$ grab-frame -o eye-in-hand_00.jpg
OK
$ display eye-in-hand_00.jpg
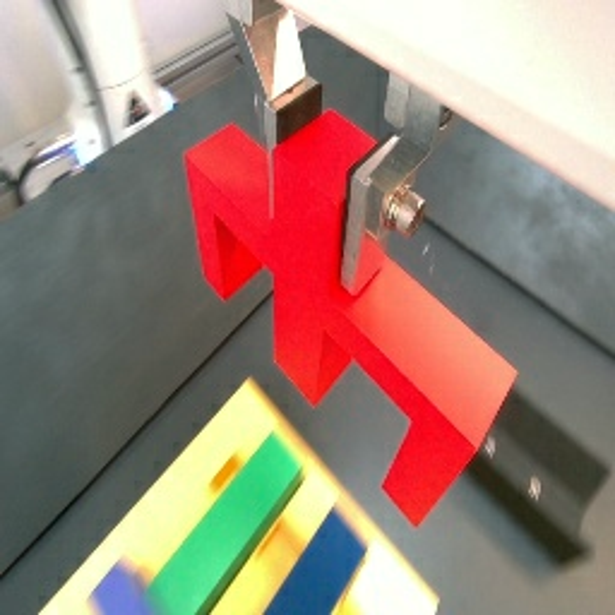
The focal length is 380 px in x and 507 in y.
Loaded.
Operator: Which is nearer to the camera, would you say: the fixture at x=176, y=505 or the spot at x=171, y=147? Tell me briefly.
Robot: It's the fixture at x=176, y=505.
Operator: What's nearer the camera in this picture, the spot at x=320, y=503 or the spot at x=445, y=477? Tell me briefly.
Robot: The spot at x=445, y=477, it seems.
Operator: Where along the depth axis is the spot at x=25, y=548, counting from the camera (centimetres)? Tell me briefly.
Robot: I'd say 36.1 cm.
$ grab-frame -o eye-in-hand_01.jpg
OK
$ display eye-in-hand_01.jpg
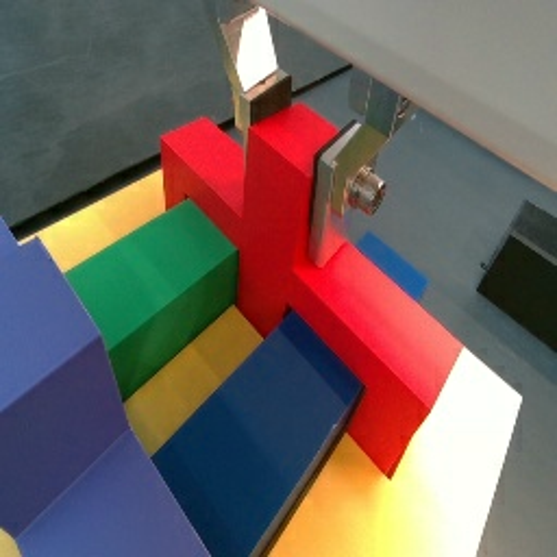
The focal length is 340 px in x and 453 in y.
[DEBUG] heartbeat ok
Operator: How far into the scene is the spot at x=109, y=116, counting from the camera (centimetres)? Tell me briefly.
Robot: I'd say 29.3 cm.
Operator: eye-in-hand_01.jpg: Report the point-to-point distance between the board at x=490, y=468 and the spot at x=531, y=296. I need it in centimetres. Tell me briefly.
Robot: My estimate is 16.6 cm.
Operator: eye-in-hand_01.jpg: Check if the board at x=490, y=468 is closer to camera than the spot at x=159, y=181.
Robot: Yes
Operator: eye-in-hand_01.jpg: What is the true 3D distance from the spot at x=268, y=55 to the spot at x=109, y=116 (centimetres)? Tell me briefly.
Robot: Close to 21.9 cm.
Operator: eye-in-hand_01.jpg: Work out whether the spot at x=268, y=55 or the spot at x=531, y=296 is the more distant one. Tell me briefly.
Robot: The spot at x=531, y=296 is the farther one.
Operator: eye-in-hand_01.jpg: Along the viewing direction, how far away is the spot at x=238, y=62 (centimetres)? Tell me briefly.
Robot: It's about 12.3 cm away.
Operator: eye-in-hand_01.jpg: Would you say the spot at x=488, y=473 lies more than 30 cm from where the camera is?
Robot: No
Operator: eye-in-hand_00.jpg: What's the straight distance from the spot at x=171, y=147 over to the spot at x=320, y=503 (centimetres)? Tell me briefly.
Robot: Approximately 33.4 cm.
